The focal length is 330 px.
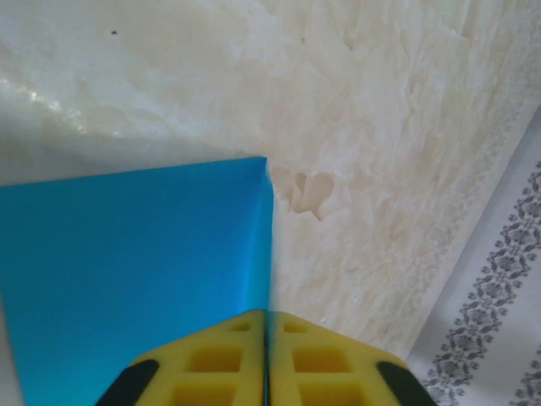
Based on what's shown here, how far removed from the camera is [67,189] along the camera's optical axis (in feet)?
0.30

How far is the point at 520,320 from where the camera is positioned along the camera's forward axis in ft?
2.04

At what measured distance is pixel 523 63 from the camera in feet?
1.38

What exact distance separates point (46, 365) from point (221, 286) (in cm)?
7.1

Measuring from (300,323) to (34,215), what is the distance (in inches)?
3.01

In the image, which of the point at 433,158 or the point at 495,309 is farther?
the point at 495,309

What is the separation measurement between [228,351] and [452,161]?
0.36 m

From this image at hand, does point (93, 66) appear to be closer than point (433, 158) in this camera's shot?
Yes

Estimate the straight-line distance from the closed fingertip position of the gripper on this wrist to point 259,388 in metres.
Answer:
0.04

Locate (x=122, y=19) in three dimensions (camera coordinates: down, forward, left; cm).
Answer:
(-5.0, 8.8, 3.8)

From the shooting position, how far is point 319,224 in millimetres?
204

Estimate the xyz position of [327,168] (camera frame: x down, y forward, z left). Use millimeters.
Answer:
(-21, 187, -35)

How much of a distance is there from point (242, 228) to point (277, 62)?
7.2 centimetres

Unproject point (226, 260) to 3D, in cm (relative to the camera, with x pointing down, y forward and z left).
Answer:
(2.5, 15.1, 1.8)

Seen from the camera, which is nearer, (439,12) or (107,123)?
(107,123)

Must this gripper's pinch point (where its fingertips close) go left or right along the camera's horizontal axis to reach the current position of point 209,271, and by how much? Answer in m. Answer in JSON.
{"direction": "left", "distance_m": 0.025}

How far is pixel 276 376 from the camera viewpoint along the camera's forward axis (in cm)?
6.0

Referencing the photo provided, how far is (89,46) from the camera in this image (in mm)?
85

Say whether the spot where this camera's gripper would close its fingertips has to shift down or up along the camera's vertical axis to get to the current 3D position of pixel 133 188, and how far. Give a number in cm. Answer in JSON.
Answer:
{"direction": "up", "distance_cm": 4.0}

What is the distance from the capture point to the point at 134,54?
9.3cm

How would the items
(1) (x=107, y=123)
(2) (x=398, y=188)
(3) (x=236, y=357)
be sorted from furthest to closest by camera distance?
1. (2) (x=398, y=188)
2. (1) (x=107, y=123)
3. (3) (x=236, y=357)

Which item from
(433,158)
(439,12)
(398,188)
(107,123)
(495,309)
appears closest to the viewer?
(107,123)

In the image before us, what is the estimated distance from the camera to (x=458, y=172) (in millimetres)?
393

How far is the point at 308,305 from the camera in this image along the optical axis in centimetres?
23.7

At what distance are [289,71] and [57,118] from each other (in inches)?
3.51

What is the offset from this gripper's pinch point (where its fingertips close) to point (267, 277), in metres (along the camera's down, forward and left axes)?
(0.004, 0.088, -0.001)

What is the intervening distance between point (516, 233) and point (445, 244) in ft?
0.91
